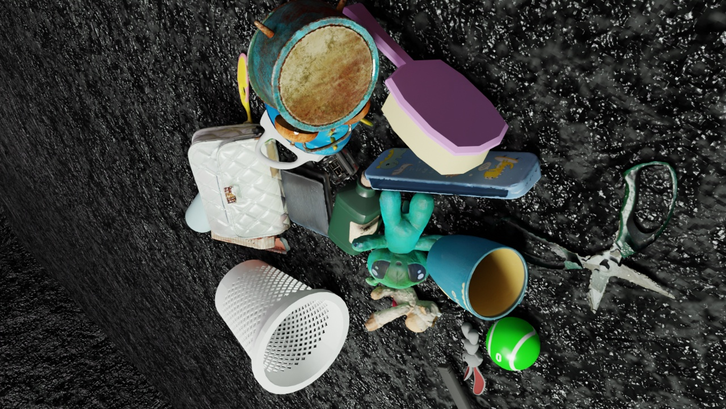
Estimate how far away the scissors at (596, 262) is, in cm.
54.0
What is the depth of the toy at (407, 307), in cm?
77.5
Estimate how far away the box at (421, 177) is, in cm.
58.1
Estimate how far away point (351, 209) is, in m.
0.684
